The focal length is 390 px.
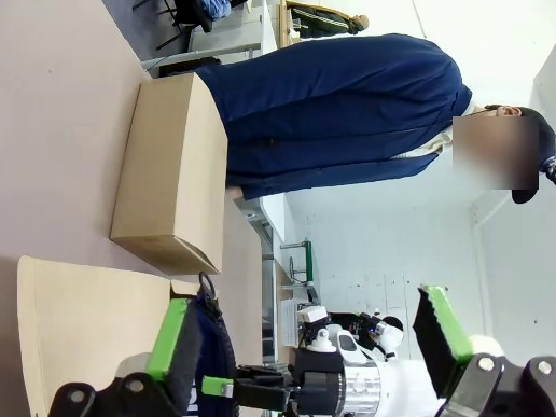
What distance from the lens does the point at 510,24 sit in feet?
8.007

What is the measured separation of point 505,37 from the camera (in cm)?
252.9

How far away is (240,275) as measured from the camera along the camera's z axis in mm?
1021

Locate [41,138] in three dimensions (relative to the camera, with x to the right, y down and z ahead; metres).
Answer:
(-0.225, -0.065, 0.321)

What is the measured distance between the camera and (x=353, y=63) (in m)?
0.719

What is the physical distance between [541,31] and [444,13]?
826mm

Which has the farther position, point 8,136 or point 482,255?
point 482,255

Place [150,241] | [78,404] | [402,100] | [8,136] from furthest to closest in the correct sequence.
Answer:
[402,100] > [150,241] > [8,136] > [78,404]

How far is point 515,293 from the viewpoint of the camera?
3.089 metres

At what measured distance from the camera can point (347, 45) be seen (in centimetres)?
72.6

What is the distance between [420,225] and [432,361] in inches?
161.92

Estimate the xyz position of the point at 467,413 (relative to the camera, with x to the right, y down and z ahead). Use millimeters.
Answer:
(42, 46, 72)

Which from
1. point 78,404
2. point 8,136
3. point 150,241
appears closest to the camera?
point 78,404

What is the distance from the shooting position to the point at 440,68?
721mm

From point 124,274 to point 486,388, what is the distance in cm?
30.4

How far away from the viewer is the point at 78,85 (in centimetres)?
37.7

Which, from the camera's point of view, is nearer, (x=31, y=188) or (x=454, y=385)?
(x=454, y=385)

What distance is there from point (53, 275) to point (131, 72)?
1.130 feet

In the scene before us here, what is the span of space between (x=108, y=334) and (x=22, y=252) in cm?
10.5

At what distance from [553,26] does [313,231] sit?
3049 mm

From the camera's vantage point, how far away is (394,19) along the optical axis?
9.266 feet

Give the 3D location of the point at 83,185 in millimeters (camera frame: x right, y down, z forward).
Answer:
(-211, -24, 389)

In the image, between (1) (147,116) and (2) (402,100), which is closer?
(1) (147,116)
